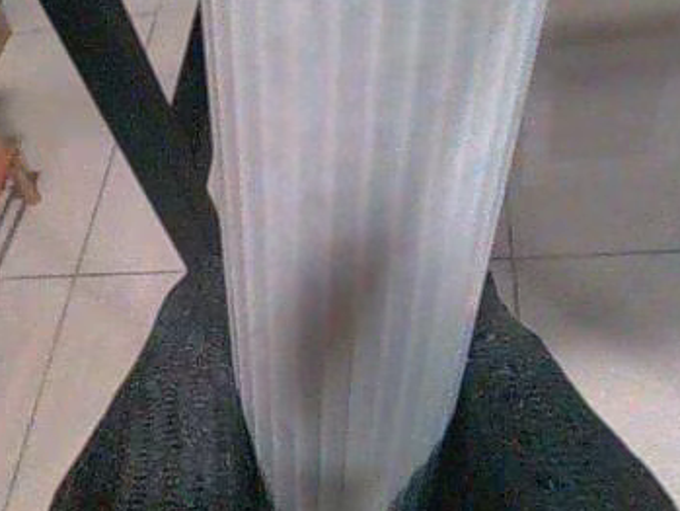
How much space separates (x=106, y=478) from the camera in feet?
0.201

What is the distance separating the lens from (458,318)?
0.063m

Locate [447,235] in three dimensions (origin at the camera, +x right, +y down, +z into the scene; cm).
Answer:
(0.8, -0.1, 5.9)

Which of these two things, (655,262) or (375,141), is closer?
(375,141)

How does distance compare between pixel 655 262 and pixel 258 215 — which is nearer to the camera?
pixel 258 215

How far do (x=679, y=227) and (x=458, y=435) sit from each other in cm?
88.6

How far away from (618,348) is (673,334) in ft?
0.178

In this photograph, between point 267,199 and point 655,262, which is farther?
point 655,262

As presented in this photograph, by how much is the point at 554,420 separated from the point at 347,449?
1.8 centimetres

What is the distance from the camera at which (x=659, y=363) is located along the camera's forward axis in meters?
0.805

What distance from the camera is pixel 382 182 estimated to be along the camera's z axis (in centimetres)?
5.5

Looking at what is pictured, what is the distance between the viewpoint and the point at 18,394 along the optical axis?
920 mm

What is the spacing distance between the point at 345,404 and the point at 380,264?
0.013 m

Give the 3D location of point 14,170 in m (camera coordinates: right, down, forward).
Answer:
(-0.449, -0.116, 1.047)

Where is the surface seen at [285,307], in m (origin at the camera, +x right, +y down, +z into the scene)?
(-0.004, 0.004, 0.060)

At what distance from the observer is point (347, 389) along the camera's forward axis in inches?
2.45

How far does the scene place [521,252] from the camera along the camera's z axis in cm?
89.9

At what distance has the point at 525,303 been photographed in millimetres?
868

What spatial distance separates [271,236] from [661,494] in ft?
0.120

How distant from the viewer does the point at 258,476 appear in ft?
0.234
